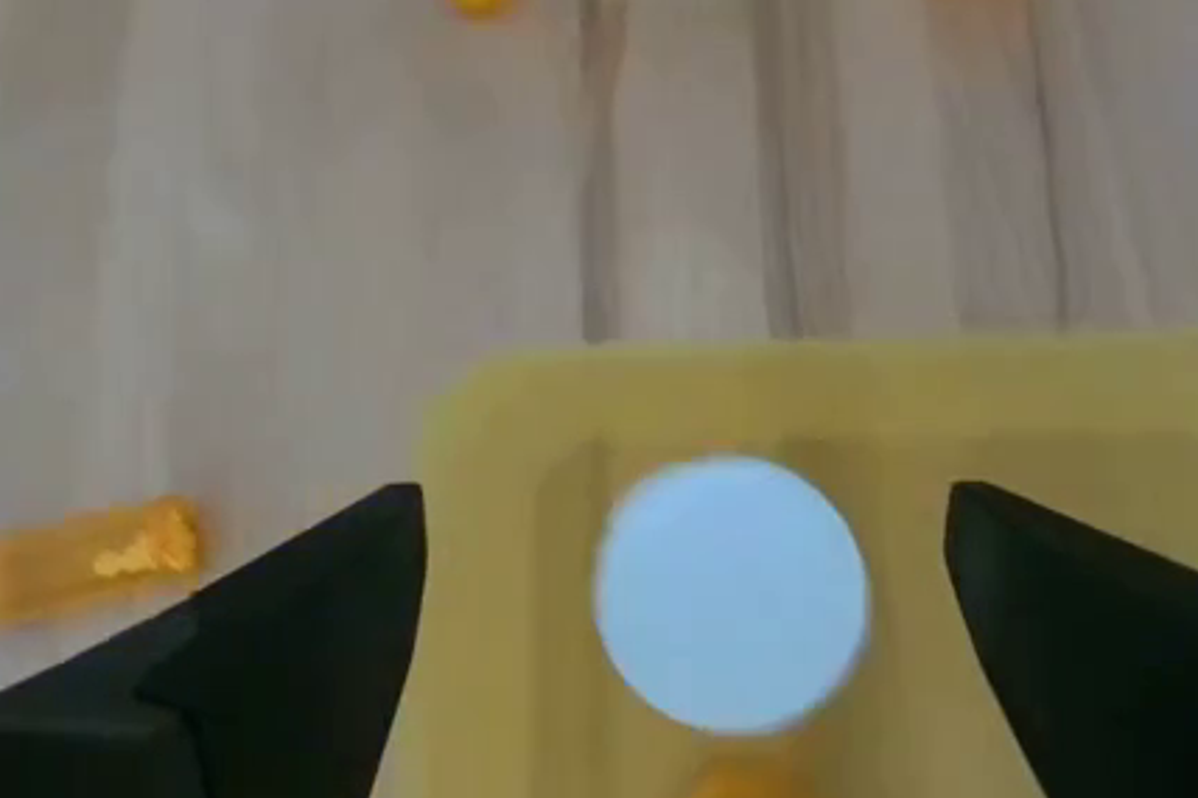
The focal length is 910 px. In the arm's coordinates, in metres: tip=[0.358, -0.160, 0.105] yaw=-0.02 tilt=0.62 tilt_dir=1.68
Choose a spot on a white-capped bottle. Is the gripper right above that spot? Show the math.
White-capped bottle: at (734, 592)
Where the gripper would land: (695, 552)
Offset right in the picture ≈ 0.006 m
Offset up in the picture ≈ -0.007 m
Picture right, in the arm's axes = (cos(yaw), sin(yaw)) = (cos(-0.02), sin(-0.02)) = (1.000, -0.020)
Picture up, in the arm's axes = (-sin(yaw), cos(yaw)) = (0.020, 1.000)
Move = offset right × picture right + offset up × picture up = 0.006 × (1.000, -0.020) + (-0.007) × (0.020, 1.000) = (0.006, -0.007) m
Target = tip + move = (0.358, -0.160) + (0.006, -0.007) = (0.364, -0.167) m
Length of the move = √(0.006² + (-0.007)²) = 0.009 m
Lined up (within 0.02 m)? 0.009 < 0.02, so yes
